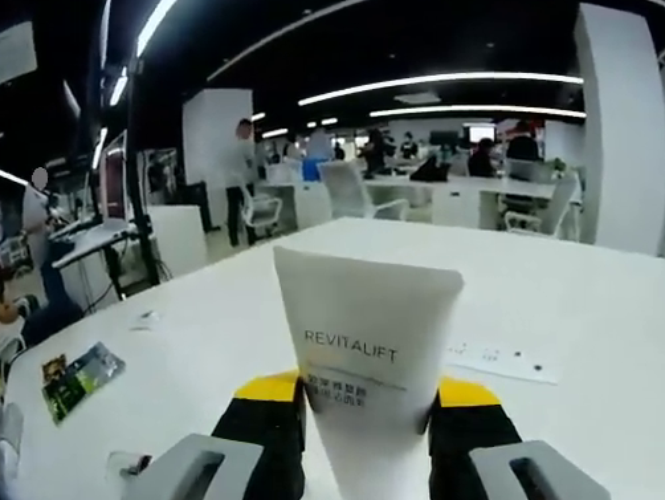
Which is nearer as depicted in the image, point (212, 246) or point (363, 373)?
point (363, 373)

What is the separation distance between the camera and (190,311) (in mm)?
441

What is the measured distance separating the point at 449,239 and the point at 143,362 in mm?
734

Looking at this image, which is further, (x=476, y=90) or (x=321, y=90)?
(x=321, y=90)

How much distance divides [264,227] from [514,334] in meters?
2.870

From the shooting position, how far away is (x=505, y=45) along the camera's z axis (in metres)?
2.408

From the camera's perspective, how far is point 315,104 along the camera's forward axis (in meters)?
5.052

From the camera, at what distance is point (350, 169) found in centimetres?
174.9

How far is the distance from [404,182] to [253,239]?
6.027ft

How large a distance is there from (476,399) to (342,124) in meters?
5.727

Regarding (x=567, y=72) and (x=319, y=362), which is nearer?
(x=319, y=362)

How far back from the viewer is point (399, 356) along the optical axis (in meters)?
0.071

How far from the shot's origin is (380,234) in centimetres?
81.0

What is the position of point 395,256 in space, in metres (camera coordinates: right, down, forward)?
(0.141, 0.015, 0.618)

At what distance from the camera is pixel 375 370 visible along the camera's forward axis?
0.075m

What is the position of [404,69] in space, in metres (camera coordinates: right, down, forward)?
(1.082, -2.908, 3.730)

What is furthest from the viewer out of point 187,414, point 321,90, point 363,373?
point 321,90

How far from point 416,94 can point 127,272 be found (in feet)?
16.546

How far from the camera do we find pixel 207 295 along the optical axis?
1.645 ft

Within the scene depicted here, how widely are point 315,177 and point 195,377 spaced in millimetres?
2798

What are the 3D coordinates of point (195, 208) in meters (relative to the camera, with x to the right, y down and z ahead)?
(-1.037, -0.303, 1.918)

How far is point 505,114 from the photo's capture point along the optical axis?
12.177 ft

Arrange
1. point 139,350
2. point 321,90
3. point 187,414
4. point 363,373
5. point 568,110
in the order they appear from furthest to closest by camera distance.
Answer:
point 321,90 → point 568,110 → point 139,350 → point 187,414 → point 363,373
